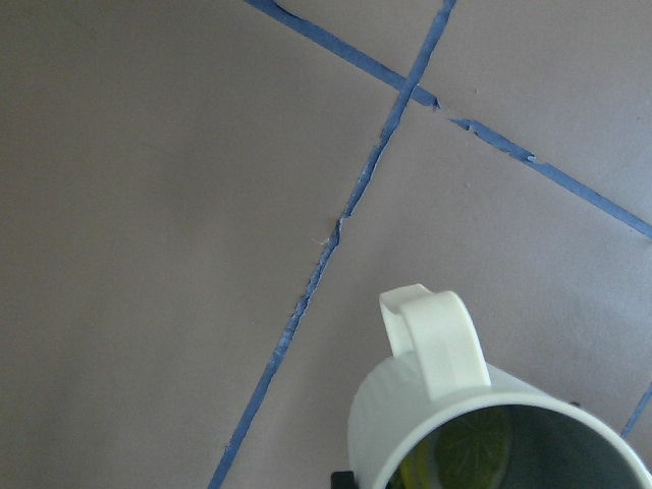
<question>Which has the larger distance to the camera, the spot at pixel 260,178 or the spot at pixel 548,328?</question>
<answer>The spot at pixel 548,328</answer>
<question>What depth would a depth sensor at the camera report for the spot at pixel 86,204 in inches?</question>
<answer>About 12.2 inches</answer>
<question>Estimate how far from the lens the spot at pixel 594,40 is. In inches, please.</question>
<answer>About 14.7 inches</answer>
